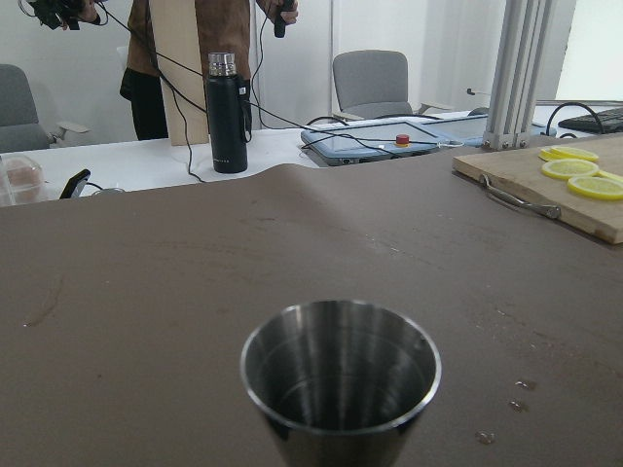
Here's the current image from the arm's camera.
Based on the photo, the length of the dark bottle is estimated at 225 mm.
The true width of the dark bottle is 70 mm.
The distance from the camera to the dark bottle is 844 mm.
